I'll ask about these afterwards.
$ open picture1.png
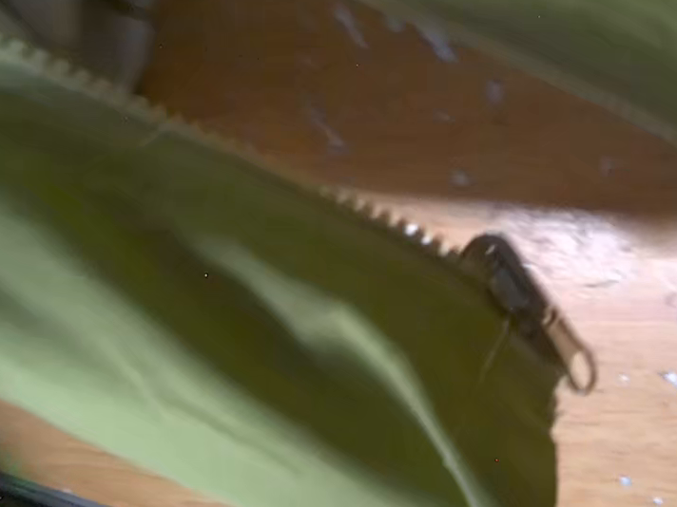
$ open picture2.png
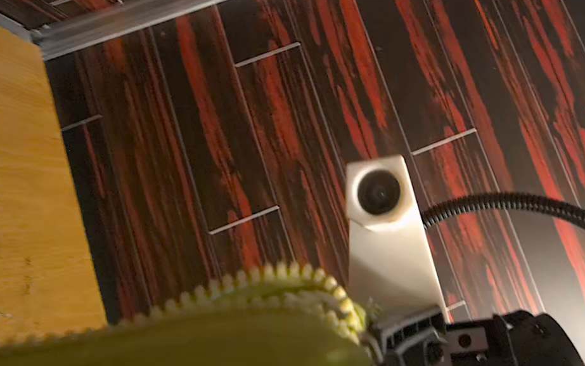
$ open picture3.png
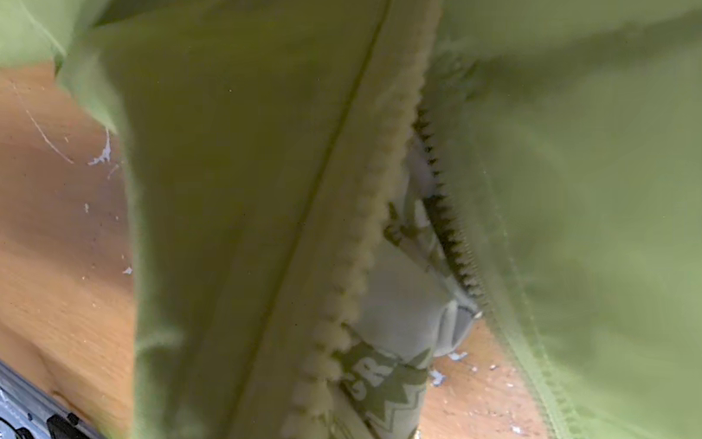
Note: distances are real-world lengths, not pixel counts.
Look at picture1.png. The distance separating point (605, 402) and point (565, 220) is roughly 2 inches.
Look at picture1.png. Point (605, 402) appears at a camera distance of 6 inches.
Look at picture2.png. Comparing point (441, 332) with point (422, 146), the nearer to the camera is point (441, 332).
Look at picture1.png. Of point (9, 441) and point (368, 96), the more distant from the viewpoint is point (9, 441).
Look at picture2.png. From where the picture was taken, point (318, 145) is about 27 inches away.
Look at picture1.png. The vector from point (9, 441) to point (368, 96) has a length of 15 inches.
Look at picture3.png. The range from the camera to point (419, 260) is 7 inches.
